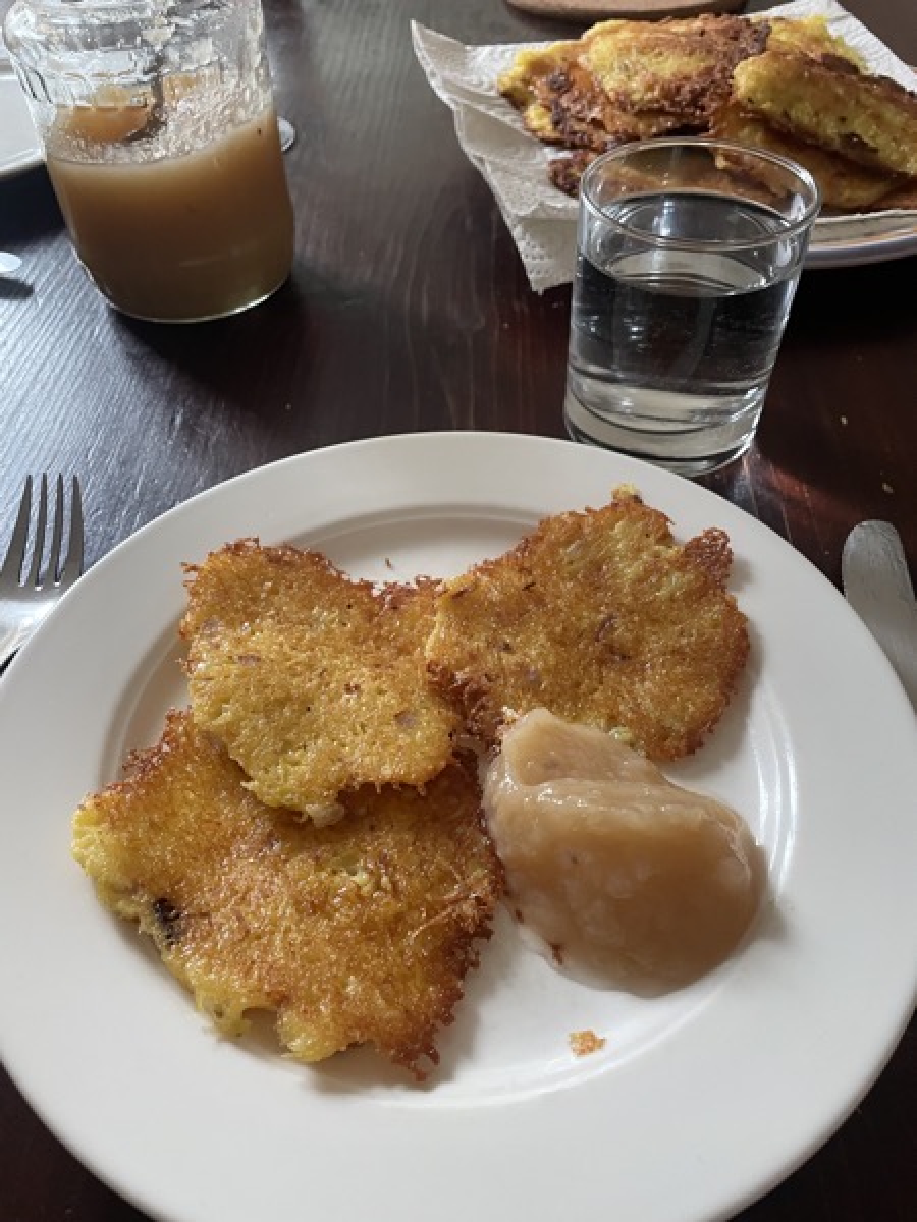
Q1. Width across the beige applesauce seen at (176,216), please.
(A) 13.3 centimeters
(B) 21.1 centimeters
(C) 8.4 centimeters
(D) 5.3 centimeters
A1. C

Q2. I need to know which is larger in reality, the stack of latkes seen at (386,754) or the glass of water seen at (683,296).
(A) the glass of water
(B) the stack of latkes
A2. B

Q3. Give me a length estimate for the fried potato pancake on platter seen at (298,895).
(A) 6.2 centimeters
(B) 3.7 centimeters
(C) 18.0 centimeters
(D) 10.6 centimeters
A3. D

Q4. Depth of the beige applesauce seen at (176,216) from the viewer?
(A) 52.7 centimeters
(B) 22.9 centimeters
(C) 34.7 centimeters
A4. A

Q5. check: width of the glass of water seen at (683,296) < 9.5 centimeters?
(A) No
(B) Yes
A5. B

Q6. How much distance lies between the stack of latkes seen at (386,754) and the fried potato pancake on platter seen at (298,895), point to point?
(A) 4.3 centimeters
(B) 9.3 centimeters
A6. A

